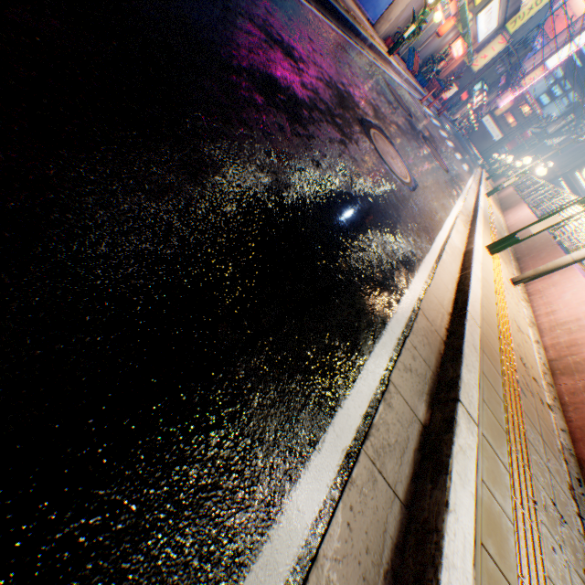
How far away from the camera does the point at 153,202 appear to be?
125 cm

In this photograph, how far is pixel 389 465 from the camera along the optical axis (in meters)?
1.49

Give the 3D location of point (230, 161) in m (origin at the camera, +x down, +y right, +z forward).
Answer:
(-0.79, -0.37, 1.76)

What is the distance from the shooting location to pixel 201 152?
1.62 m

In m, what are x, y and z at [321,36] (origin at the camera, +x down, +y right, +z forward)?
(-4.75, 0.53, 5.41)

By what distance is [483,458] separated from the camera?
1776 mm

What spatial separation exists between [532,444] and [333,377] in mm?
2231

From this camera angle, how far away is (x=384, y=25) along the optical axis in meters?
12.6

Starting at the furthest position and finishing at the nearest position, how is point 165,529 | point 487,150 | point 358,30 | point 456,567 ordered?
point 487,150, point 358,30, point 456,567, point 165,529

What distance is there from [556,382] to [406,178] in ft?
12.1

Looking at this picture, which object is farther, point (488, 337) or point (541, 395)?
point (541, 395)

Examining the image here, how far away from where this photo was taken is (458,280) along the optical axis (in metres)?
3.98

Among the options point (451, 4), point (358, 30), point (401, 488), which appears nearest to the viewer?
point (401, 488)

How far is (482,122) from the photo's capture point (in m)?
68.4

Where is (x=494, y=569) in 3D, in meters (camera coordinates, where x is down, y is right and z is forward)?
(1.28, 0.93, 1.35)

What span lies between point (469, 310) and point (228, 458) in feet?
9.58

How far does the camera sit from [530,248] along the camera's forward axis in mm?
8961

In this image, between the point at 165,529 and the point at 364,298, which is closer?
the point at 165,529

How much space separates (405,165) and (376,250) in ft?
11.5

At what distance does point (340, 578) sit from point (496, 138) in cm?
8988

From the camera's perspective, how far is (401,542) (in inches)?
50.9

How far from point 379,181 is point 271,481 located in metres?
3.59
